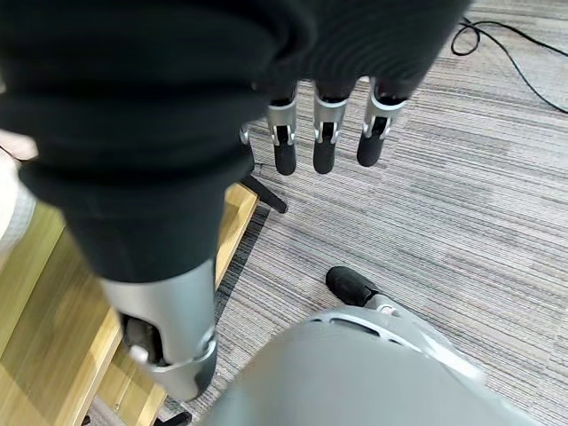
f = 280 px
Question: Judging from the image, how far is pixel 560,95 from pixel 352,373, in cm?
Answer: roughly 76.3 cm

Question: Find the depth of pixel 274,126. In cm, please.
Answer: roughly 13.7 cm

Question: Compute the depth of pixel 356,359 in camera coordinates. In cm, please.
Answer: roughly 8.8 cm

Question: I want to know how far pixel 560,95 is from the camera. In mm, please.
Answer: roughly 531 mm

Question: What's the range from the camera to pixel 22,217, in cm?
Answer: roughly 24.8 cm

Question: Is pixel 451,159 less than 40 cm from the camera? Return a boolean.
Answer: false

